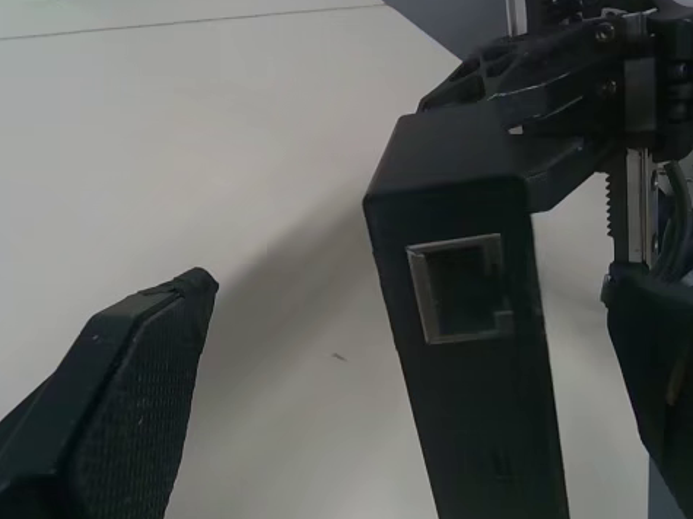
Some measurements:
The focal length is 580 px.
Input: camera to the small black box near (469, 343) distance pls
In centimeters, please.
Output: 8.6
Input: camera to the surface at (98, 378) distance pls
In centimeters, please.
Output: 6.6
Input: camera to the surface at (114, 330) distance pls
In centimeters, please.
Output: 7.3
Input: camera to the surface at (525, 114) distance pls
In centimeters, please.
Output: 10.7
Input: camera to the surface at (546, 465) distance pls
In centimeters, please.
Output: 9.3
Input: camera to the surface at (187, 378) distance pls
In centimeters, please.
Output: 9.0
